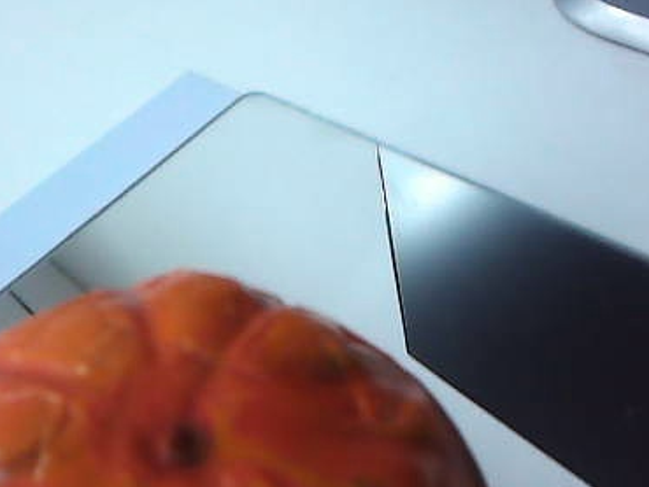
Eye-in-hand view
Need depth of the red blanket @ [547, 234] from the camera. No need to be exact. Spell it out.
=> Not found.
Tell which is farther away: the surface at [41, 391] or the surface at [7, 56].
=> The surface at [7, 56].
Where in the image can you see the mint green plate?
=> Mint green plate not visible.
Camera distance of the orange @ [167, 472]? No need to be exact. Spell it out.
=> Seven centimetres.
